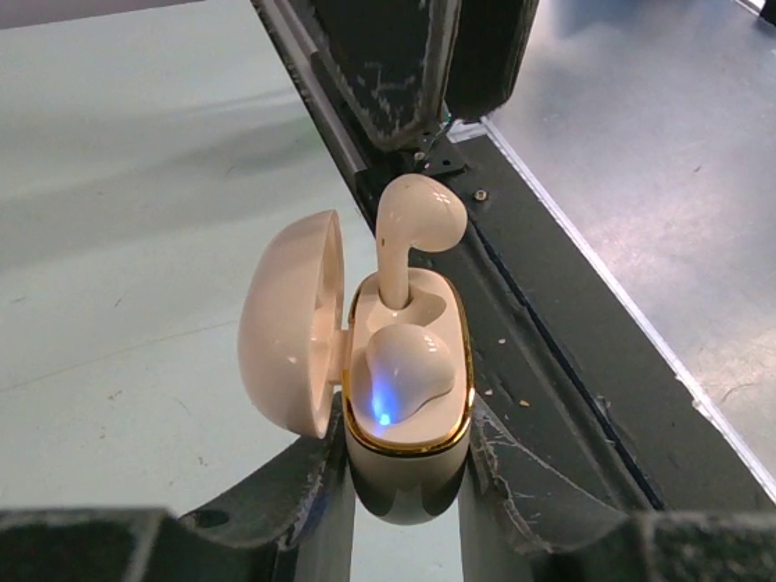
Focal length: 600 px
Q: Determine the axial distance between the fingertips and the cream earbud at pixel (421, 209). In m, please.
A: 0.014
